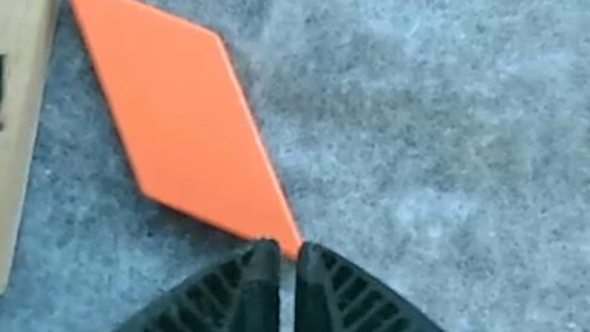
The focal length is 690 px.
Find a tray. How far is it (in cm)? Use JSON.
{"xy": [44, 20], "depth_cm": 14.2}
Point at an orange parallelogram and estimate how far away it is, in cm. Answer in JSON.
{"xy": [183, 105], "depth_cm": 13.5}
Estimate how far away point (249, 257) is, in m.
0.120
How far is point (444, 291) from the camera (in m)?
0.143
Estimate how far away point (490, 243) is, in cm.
14.6
